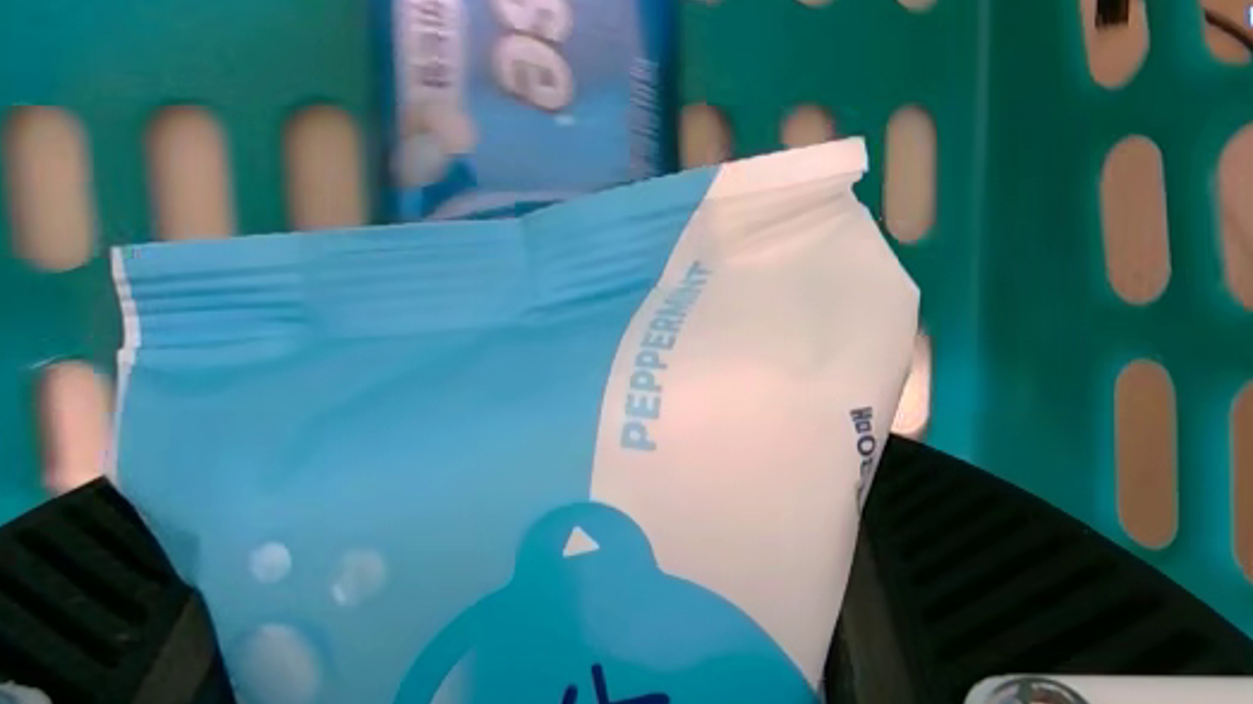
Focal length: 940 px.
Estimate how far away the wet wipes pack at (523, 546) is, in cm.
9.0
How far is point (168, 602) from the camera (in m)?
0.085
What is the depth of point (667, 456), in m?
0.086
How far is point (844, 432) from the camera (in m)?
0.091
